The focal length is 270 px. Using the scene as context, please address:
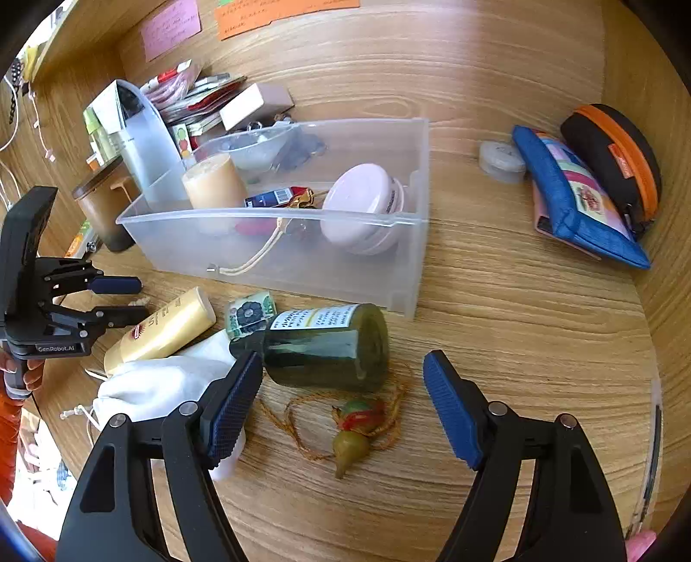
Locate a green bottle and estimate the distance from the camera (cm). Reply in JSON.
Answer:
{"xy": [328, 346], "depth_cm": 10.8}

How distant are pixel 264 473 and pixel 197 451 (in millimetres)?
80

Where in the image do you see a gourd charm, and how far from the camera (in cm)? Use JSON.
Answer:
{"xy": [352, 437], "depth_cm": 10.8}

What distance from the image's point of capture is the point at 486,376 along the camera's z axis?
132mm

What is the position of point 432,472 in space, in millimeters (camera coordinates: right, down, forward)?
(46, 92, 104)

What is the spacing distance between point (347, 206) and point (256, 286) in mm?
90

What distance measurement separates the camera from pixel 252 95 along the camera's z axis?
9.70 inches

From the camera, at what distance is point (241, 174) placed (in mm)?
305

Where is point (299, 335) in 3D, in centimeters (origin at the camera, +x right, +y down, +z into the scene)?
(-1.8, 2.1, 11.5)

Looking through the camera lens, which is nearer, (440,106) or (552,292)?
(552,292)

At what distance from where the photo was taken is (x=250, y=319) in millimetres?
164

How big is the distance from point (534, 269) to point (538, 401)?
108mm

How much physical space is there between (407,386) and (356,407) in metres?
0.04

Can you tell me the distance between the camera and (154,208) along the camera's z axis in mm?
213

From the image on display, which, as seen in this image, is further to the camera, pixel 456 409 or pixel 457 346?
pixel 457 346

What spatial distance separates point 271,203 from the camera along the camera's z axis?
23.2 cm

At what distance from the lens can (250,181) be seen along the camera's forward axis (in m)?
0.31

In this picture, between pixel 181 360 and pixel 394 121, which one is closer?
pixel 181 360

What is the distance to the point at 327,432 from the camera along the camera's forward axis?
126 millimetres
